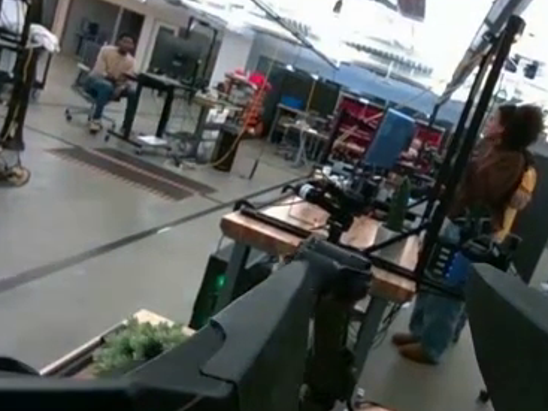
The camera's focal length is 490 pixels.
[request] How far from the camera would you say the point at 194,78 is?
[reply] Looks like 565.2cm.
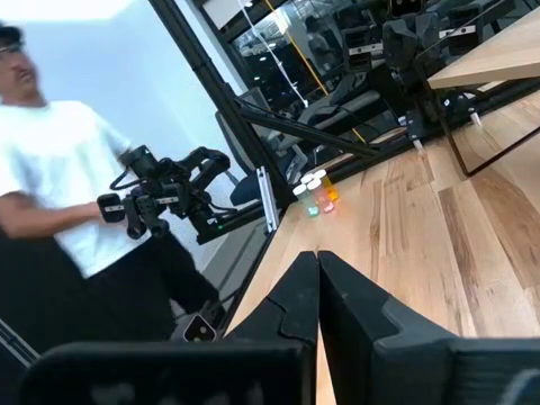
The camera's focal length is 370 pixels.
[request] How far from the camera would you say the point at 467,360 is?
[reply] Looks like 3.4cm.
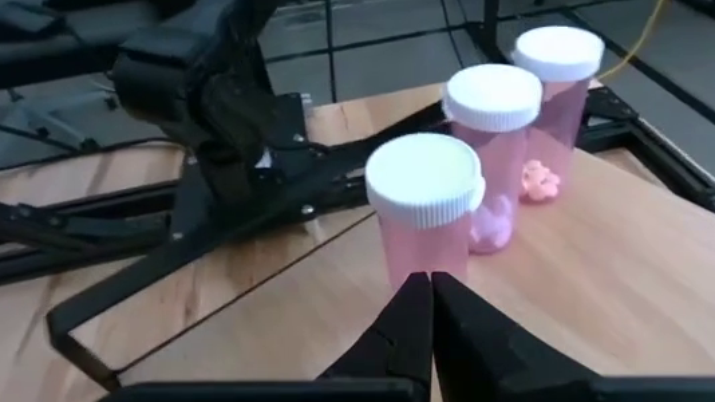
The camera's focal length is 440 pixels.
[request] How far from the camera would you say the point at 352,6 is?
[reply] Looks like 309.1cm.
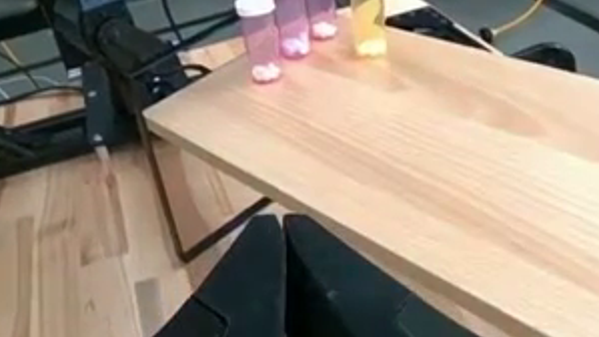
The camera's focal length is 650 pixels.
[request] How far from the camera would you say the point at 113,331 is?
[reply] Looks like 49.2cm.
